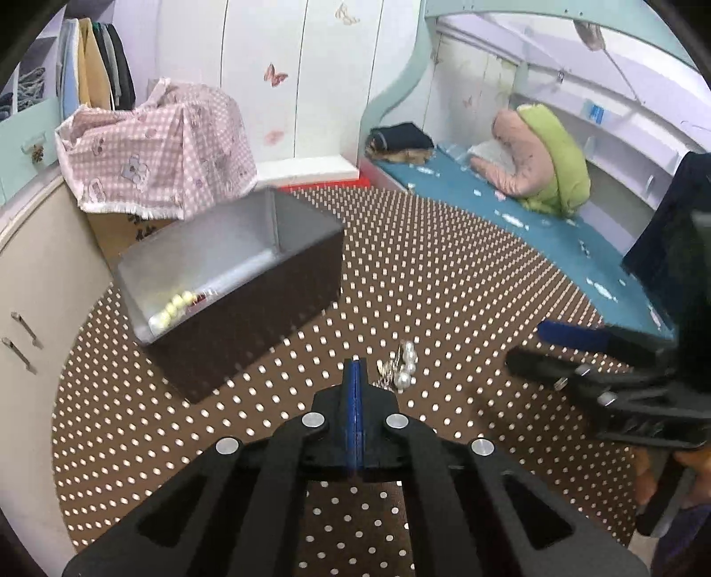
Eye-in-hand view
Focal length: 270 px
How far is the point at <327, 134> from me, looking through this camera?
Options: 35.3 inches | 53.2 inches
53.2 inches
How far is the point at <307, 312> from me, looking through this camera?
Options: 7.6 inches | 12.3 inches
7.6 inches
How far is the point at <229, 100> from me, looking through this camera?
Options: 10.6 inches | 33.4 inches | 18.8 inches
33.4 inches
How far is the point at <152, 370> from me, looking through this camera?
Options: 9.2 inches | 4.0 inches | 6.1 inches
6.1 inches
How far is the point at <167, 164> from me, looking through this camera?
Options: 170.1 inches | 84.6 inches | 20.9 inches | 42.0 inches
20.9 inches
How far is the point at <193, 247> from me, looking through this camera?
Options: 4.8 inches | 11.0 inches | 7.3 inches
7.3 inches
